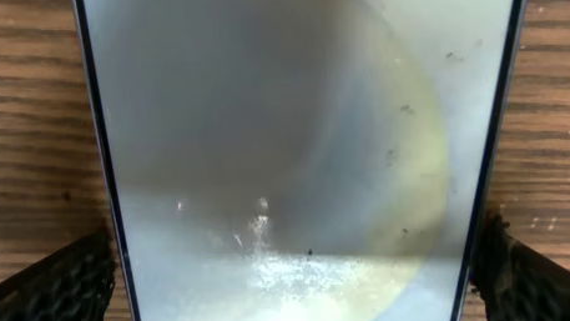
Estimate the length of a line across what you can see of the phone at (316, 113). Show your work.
Physical size ≈ 8.3 cm
Opposite edges: (94, 113), (502, 113)
Apparent size = 502 − 94 = 408 px
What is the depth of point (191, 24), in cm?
7.4
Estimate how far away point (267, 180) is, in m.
0.085
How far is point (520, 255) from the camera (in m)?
0.084
